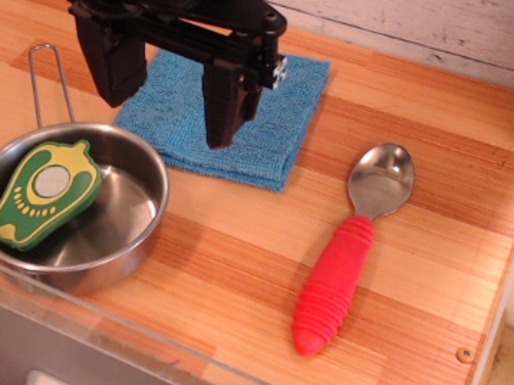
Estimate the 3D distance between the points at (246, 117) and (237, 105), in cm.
3.4
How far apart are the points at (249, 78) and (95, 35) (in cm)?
6.8
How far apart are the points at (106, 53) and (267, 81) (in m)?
0.075
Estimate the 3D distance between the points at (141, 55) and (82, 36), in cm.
3.6
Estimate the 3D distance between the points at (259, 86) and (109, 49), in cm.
6.5
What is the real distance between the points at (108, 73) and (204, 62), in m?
0.049
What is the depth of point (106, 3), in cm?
36.2
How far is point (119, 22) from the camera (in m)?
0.361
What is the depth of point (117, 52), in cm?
37.4
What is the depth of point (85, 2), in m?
0.359
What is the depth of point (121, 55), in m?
0.378
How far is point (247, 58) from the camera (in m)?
0.331
